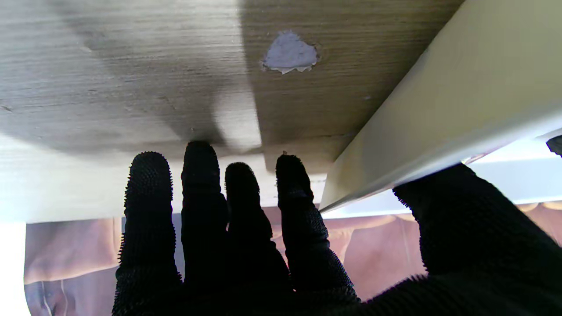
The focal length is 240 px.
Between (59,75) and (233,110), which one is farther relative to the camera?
(233,110)

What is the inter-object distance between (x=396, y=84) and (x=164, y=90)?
0.089 meters

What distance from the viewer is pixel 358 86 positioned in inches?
3.71

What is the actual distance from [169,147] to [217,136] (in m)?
0.033

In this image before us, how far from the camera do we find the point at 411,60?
0.081m

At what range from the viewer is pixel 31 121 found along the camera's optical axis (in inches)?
4.03

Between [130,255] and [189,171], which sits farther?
[189,171]

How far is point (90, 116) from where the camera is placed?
0.102 m

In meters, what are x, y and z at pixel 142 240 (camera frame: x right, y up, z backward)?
(-0.044, -0.027, -0.081)

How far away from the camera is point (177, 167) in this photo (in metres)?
0.172

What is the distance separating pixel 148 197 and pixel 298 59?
2.85 inches

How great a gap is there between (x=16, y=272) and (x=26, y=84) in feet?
2.091

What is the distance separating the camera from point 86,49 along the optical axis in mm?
68

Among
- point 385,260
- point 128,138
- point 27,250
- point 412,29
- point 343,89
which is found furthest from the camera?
point 385,260

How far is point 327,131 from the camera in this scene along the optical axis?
13.2 cm

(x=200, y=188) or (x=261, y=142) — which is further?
(x=261, y=142)

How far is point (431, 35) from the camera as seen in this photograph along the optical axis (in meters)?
0.071

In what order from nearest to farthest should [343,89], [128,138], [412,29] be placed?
[412,29] → [343,89] → [128,138]

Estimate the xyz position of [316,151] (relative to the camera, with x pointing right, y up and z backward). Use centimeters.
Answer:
(3.0, 0.5, -16.2)

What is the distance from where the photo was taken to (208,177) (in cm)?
10.4

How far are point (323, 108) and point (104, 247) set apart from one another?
0.592m

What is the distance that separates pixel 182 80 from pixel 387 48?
6.8 cm

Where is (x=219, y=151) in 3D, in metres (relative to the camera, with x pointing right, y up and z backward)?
(-0.033, 0.005, -0.150)
